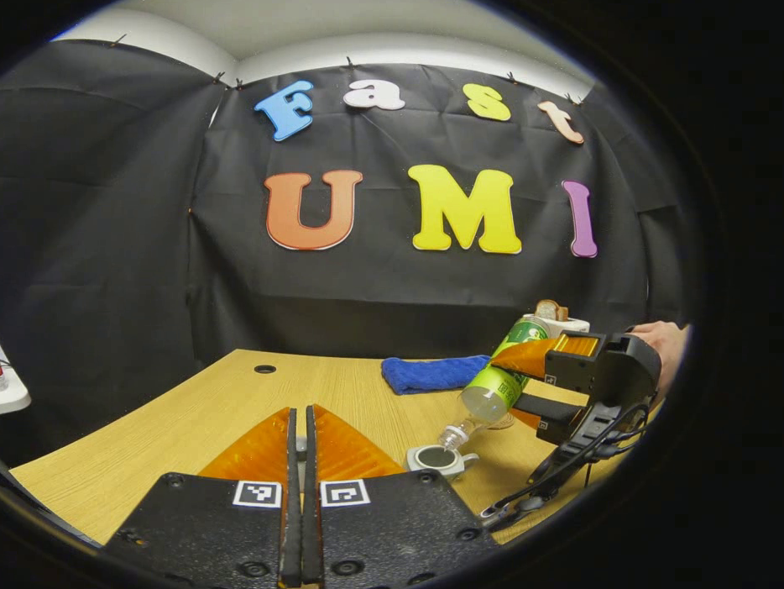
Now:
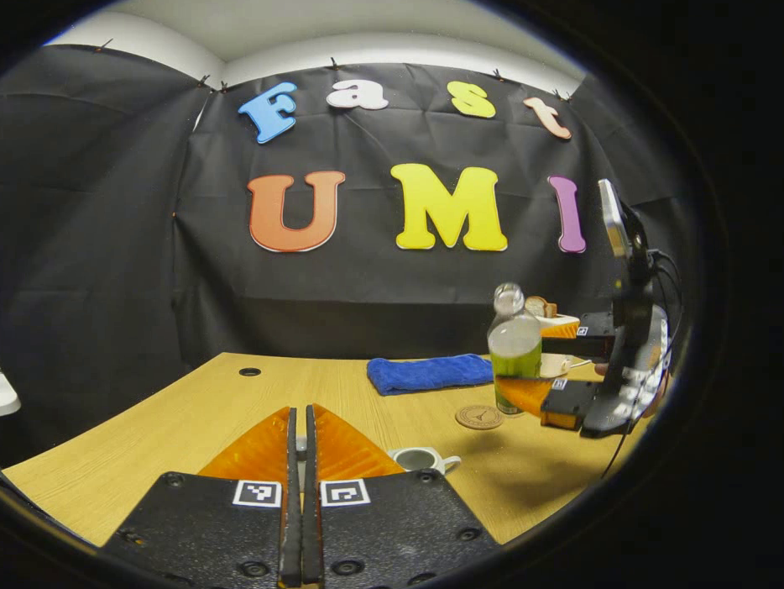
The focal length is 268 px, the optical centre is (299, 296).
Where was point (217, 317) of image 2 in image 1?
[232, 314]
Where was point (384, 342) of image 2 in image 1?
[399, 341]
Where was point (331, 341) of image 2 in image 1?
[345, 340]
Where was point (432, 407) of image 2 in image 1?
[446, 406]
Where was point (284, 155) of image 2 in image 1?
[301, 154]
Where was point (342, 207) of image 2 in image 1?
[359, 207]
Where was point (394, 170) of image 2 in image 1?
[412, 170]
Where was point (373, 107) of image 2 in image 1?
[390, 107]
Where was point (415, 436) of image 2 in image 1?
[430, 435]
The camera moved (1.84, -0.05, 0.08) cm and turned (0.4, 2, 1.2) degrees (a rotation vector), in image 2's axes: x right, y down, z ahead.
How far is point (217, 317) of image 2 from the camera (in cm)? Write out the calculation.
Same point in image 1: (232, 314)
Lens distortion: small
Without the rotation = (232, 314) rotated by (-0.4, -2, -1.2) degrees = (222, 318)
Disparity in x = 222 - 217 = 5 px, too small to triangulate
Depth ≈ 88.4 cm
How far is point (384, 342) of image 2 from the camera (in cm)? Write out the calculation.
Same point in image 1: (399, 341)
Lens distortion: too large to triangulate
Depth ≈ 71.9 cm
